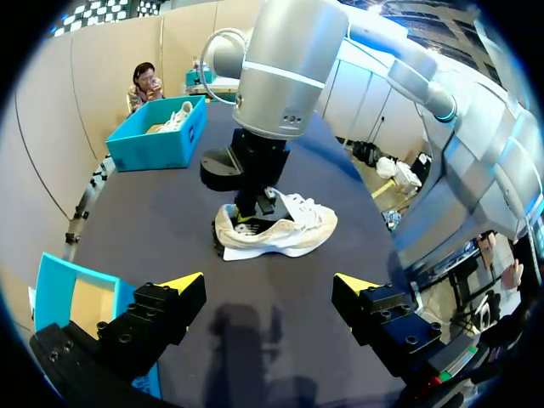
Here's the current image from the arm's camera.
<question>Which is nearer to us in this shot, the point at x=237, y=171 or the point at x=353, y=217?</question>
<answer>point at x=237, y=171</answer>
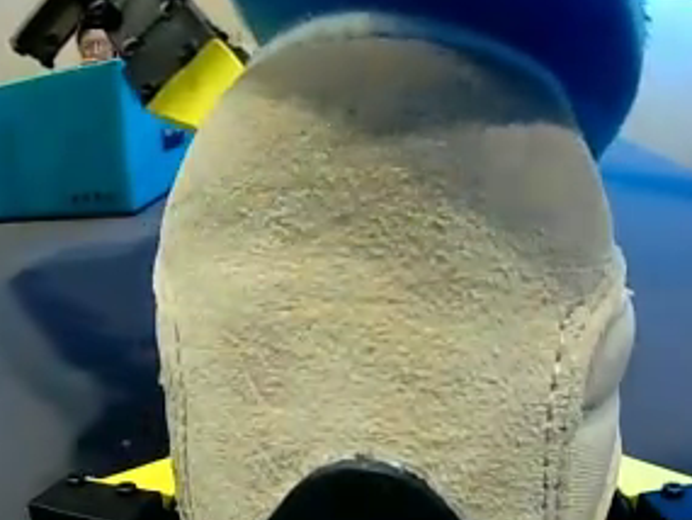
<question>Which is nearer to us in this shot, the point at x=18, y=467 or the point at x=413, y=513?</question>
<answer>point at x=413, y=513</answer>
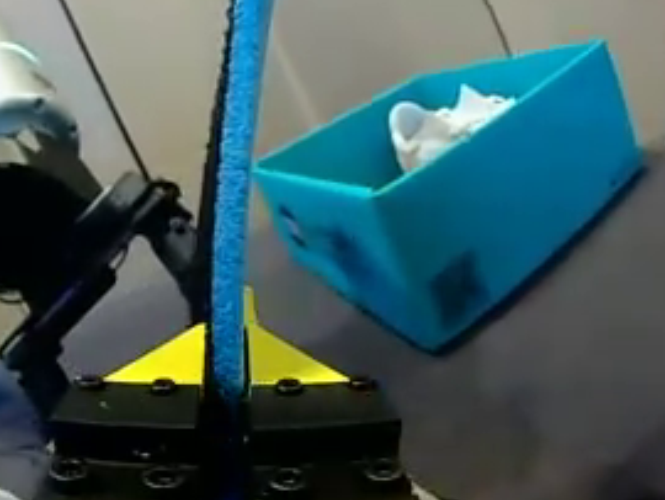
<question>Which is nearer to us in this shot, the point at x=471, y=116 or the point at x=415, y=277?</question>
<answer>point at x=415, y=277</answer>
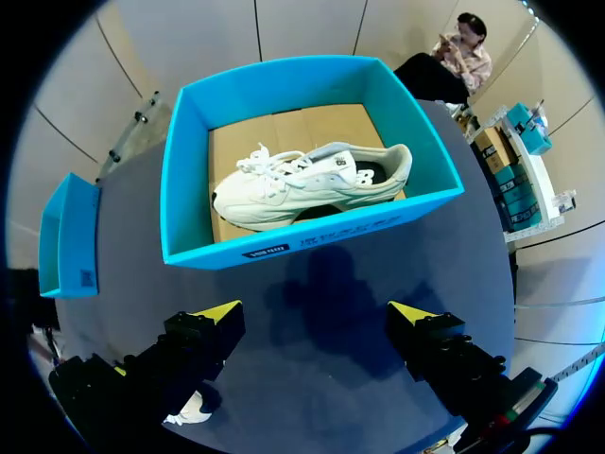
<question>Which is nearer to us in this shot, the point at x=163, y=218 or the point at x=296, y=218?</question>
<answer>point at x=163, y=218</answer>
